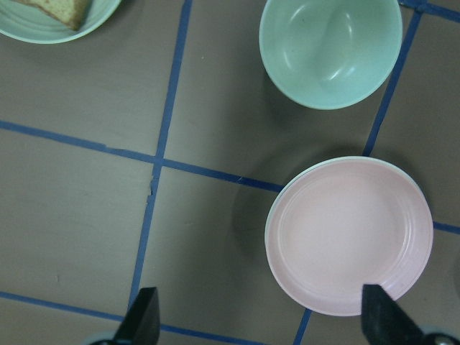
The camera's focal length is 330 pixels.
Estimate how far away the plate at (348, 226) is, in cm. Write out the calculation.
True size ~ 20.1 cm
Edge pixels: (270, 267), (426, 203)
Size in pixels = sqrt((426 - 270)**2 + (267 - 203)**2) = 169 px
Distance = focal length * true size / size in pixels = 330 * 20.1 / 169 = 39.2 cm
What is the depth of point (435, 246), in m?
0.440
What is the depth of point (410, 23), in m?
0.363
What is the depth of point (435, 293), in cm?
46.1
